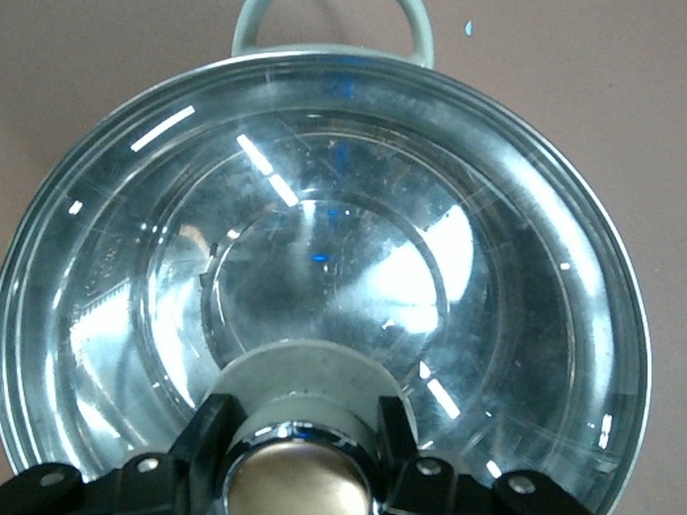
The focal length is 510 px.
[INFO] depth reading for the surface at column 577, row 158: 300 millimeters
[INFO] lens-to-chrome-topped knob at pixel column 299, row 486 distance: 132 millimeters
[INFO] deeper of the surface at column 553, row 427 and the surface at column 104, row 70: The surface at column 104, row 70
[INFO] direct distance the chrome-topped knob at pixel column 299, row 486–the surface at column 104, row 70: 276 millimeters
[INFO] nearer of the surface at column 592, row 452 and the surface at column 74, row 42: The surface at column 592, row 452
